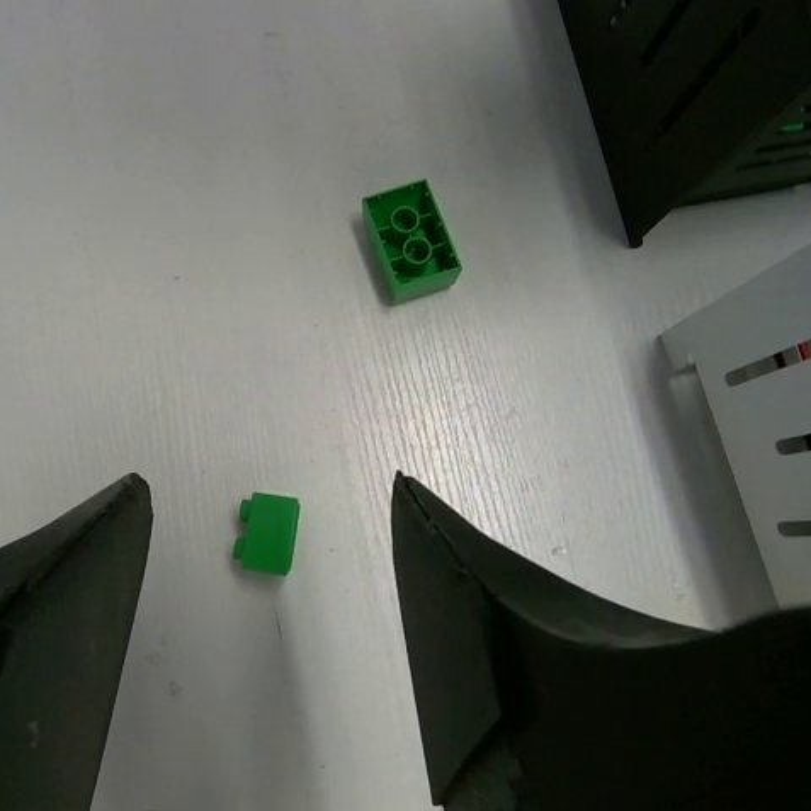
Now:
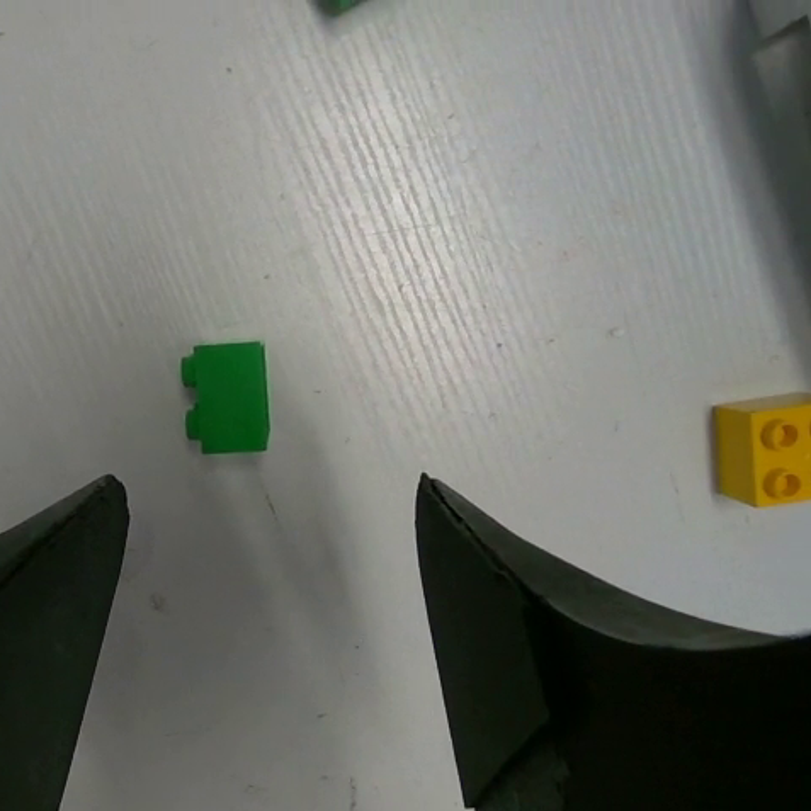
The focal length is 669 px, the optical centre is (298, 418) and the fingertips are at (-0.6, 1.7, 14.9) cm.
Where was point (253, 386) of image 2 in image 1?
[287, 529]
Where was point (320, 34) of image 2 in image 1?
[378, 314]
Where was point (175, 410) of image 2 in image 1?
[227, 540]
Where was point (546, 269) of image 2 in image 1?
[511, 494]
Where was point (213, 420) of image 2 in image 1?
[254, 546]
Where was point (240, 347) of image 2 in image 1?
[284, 500]
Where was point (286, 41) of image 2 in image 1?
[355, 314]
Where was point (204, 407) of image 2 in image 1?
[250, 537]
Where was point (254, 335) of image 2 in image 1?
[295, 495]
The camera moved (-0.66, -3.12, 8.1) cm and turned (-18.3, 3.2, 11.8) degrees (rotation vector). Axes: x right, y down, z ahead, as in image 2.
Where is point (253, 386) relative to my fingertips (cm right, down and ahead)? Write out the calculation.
Same point in image 1: (287, 529)
Lens distortion: small
With the camera's turn undone = (287, 529) rotated by (18.3, -3.2, -11.8) degrees = (250, 319)
Shift in y = 319 - 386 = -67 px
Pixels from centre = 319 - 418 = -99 px
Depth = (focal length × move down - pixels from centre × move ahead) / shift = (669 × (-3.12) - (-99) × 8.1) / (-67) = (-2087.28 - (-801.9)) / (-67) = -1285.38 / (-67) = 19.2 cm
Right of the camera = (x - centre x) × depth / focal length = (253 - 298) × 19.2 / 669 = -1.3 cm
Down from the camera = (y - centre y) × depth / focal length = (386 - 418) × 19.2 / 669 = -0.9 cm
Offset = (right, down, depth) - fingertips = (-1.3, -0.9, 19.2) - (-0.6, 1.7, 14.9) = (-0.7, -2.6, 4.3) cm
Between the fingers? no
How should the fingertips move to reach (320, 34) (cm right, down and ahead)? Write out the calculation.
Same point in image 1: (378, 314)
Lens distortion: small, but the shift is too small to rely on once the turn is undone
Estimated depth ≈ 20.7 cm
Right of the camera = (x - centre x) × depth / focal length = (320 - 298) × 20.7 / 669 = 0.7 cm
Down from the camera = (y - centre y) × depth / focal length = (34 - 418) × 20.7 / 669 = -11.9 cm
Offset = (right, down, depth) - fingertips = (0.7, -11.9, 20.7) - (-0.6, 1.7, 14.9) = (1.3, -13.6, 5.8) cm
Between the fingers? no
